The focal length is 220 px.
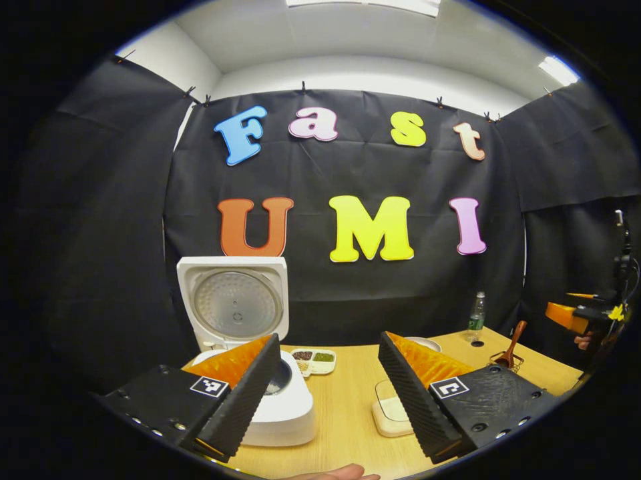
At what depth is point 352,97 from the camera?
805mm

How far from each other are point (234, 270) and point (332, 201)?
0.536 m

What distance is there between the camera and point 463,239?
2.402 feet

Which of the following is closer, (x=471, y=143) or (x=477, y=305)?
(x=477, y=305)

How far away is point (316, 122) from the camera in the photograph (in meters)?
0.813

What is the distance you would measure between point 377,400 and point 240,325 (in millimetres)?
364

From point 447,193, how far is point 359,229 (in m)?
0.427

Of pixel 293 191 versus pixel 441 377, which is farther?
pixel 293 191

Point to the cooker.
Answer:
(272,407)

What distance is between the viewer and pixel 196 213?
0.757m

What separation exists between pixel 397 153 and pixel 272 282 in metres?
0.773

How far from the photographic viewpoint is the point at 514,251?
2.284 ft

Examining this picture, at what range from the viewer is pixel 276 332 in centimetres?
41.1

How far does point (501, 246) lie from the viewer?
712 mm

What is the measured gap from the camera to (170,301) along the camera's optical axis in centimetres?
68.8

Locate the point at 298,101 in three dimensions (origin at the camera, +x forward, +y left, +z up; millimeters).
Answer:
(814, 125, 755)

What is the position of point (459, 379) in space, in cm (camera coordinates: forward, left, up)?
(5.9, -5.9, -7.0)

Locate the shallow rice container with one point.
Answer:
[391, 417]

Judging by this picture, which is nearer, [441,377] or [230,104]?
[441,377]
